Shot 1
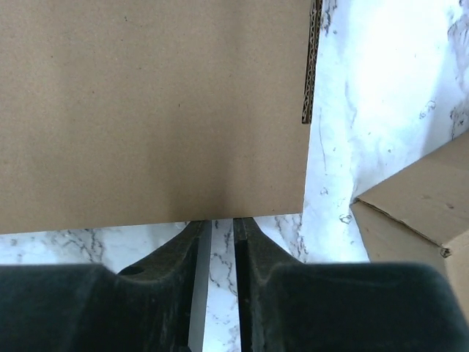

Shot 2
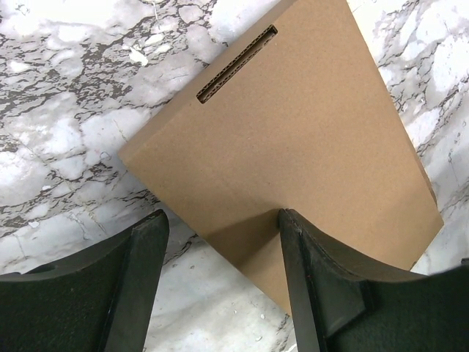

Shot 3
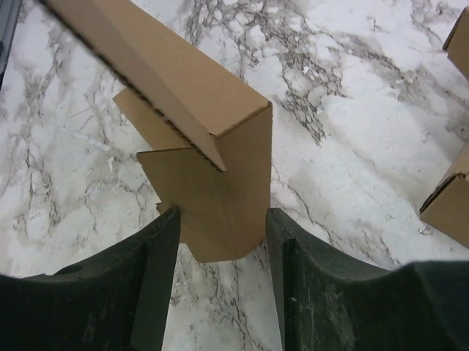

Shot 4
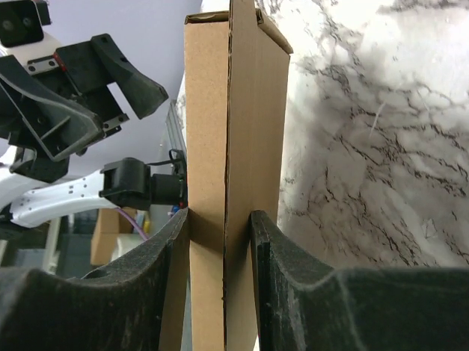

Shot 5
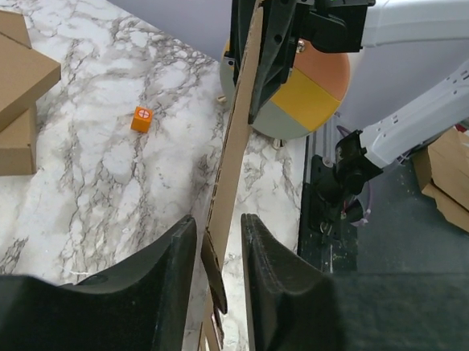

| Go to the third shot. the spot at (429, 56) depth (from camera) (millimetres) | 263 |
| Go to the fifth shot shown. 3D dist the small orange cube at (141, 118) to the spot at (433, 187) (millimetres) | 739 |
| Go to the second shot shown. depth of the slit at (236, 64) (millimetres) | 126 |
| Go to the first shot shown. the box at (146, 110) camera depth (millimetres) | 105 |
